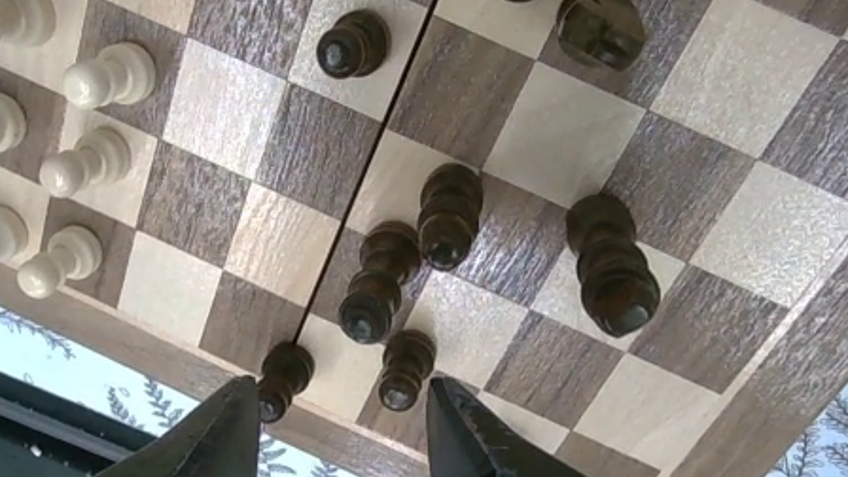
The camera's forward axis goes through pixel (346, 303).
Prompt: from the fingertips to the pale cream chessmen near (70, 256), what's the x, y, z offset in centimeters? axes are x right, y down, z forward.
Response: (-8.2, -3.4, 7.6)

